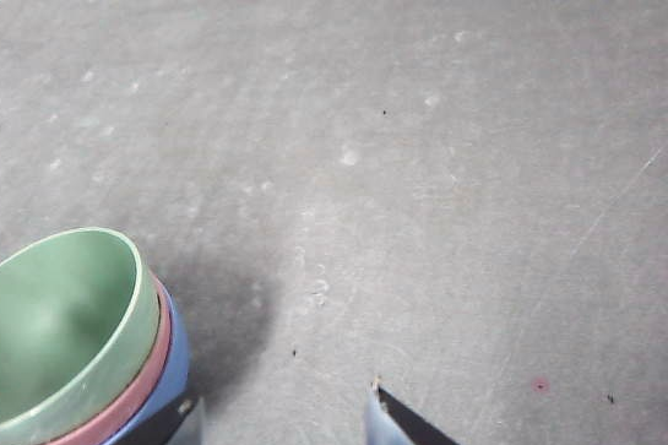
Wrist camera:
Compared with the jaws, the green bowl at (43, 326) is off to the left.
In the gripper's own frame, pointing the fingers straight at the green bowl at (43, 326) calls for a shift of 0.17 m left and 0.09 m down.
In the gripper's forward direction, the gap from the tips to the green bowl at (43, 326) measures 0.24 m.
